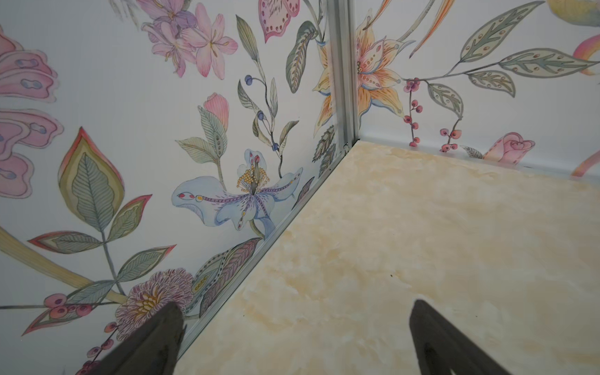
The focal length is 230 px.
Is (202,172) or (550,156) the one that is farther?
(550,156)

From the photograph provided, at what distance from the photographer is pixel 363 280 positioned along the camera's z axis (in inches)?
10.92

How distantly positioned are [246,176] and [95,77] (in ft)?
0.633

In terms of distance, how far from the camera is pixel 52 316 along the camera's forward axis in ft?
0.672

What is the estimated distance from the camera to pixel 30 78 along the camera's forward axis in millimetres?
158

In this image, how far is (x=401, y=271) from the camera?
276 mm

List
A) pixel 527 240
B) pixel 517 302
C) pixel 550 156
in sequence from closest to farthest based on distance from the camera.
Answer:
pixel 517 302, pixel 527 240, pixel 550 156

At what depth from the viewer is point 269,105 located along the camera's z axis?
34.2 cm

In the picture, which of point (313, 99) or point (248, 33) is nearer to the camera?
point (248, 33)

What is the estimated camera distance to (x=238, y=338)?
0.857ft

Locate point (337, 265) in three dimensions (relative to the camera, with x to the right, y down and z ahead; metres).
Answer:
(0.047, 0.092, 0.298)

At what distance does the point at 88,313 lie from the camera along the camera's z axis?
0.226m

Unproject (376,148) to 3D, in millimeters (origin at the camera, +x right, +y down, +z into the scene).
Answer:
(150, -73, 463)

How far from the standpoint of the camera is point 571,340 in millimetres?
206

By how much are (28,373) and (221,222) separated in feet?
0.672

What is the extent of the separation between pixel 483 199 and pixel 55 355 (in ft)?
1.669

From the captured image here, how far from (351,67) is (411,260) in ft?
1.104

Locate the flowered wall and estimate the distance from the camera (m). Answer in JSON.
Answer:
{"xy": [112, 124], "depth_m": 0.202}
